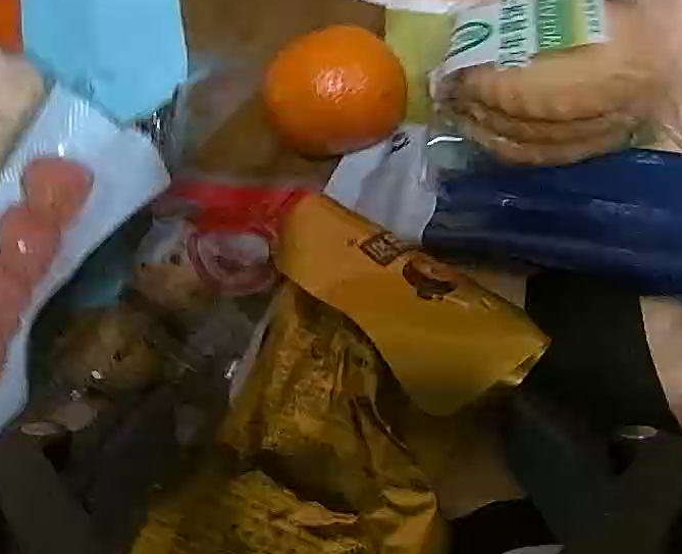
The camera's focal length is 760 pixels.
Work out how far point (501, 379) is from the camera's viewpoint. Give it in centimeters. Roughly is fine. 14
how far point (142, 43) from point (289, 142)
Give it in centimeters. Roughly is fine. 6
How much distance lies between point (114, 94) and point (139, 352), point to point in centimeters? Roughly is fine. 9
